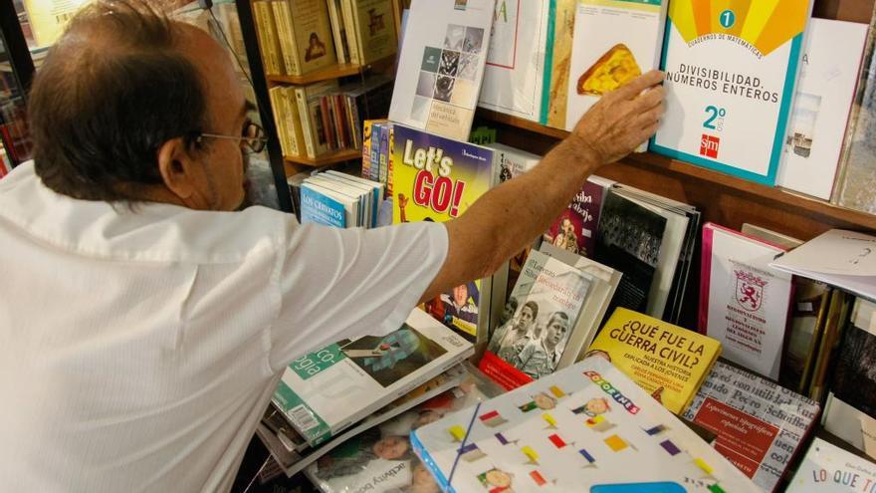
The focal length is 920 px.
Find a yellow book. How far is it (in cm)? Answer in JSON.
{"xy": [657, 356], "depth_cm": 111.9}
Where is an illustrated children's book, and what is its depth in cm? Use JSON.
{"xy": [441, 200], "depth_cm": 134.1}
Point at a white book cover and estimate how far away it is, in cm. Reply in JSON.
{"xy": [364, 374], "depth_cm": 119.8}
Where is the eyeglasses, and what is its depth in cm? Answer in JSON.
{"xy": [245, 138], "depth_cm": 102.8}
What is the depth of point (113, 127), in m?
0.90
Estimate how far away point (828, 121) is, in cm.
98.9
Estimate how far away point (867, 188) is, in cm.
97.8
